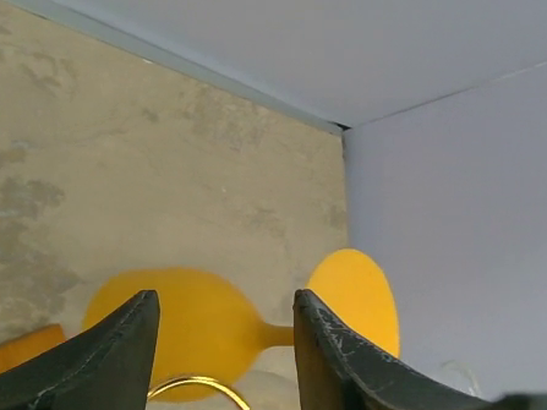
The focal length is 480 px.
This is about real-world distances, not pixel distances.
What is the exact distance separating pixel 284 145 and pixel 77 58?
33.6cm

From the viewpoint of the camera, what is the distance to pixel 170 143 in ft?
1.894

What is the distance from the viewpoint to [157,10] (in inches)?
21.28

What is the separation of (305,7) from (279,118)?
0.215 metres

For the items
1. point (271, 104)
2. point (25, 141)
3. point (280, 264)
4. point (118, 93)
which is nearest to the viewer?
point (25, 141)

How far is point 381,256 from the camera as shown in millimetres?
831

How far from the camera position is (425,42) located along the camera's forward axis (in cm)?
63.8

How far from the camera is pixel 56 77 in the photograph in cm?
48.2

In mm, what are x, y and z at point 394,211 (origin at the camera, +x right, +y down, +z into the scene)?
(207, 11, 826)

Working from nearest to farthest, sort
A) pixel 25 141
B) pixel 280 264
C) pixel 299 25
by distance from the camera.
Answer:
pixel 25 141, pixel 299 25, pixel 280 264

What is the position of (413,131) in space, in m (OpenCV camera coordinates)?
(0.237, -0.125, 0.826)

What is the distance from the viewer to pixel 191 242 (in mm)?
572

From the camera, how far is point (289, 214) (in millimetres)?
721

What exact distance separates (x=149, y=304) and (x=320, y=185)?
67.9cm

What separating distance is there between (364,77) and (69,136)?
44.1cm

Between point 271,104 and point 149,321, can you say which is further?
point 271,104

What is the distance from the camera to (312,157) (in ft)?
2.609

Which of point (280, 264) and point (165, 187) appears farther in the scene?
point (280, 264)

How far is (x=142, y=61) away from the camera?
56.8cm

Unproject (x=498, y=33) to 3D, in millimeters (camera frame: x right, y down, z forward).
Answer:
(290, -221, 629)

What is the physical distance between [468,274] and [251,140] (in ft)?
1.266

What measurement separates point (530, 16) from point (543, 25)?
0.033 m

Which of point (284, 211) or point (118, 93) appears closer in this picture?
point (118, 93)
